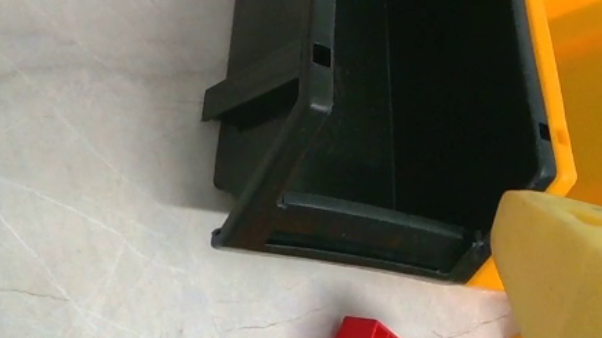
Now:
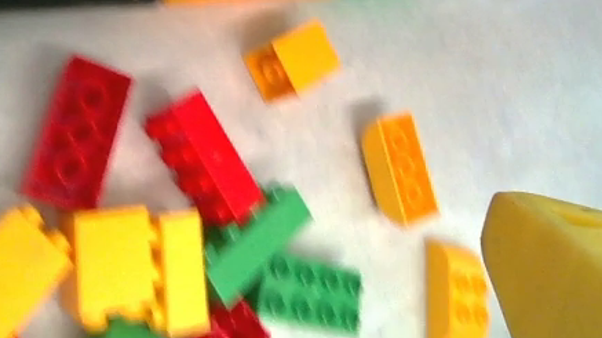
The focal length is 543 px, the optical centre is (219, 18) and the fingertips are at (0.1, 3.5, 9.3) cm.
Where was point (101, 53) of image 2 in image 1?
[375, 309]
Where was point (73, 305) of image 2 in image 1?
out of view
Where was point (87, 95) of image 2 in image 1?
out of view
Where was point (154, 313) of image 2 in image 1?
out of view
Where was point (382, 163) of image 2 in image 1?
out of view
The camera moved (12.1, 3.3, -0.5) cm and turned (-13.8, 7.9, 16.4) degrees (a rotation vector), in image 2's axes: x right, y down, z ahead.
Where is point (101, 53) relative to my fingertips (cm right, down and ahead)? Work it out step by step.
In image 1: (375, 309)
Lens distortion: small
Corrected for the turn = (375, 309) rotated by (13.8, -7.9, -16.4) degrees = (337, 114)
Shift in x = 337 - 101 = 236 px
Pixels from centre = 337 - 219 = 118 px
Depth = (focal length × move right - pixels from centre × move ahead) / shift = (543 × 12.1 - 118 × (-0.5)) / 236 = (6570.3 - (-59)) / 236 = 6629.3 / 236 = 28.1 cm
Right of the camera = (x - centre x) × depth / focal length = (101 - 219) × 28.1 / 543 = -6.1 cm
Down from the camera = (y - centre y) × depth / focal length = (53 - 18) × 28.1 / 543 = 1.8 cm
From the fingertips = (right, down, depth) - fingertips = (-6.1, 1.8, 28.1) - (0.1, 3.5, 9.3) = (-6.2, -1.7, 18.8) cm
If I closed now, would that point be between the fingertips? no
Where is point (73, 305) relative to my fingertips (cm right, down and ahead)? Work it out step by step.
In image 1: out of view, so can't triangulate
Estimated depth ≈ 21.6 cm
Right of the camera = (x - centre x) × depth / focal length = (73 - 219) × 21.6 / 543 = -5.8 cm
Down from the camera = (y - centre y) × depth / focal length = (305 - 18) × 21.6 / 543 = 11.4 cm
From the fingertips = (right, down, depth) - fingertips = (-5.8, 11.4, 21.6) - (0.1, 3.5, 9.3) = (-5.9, 7.9, 12.3) cm
If I closed now, would that point be between the fingertips? no
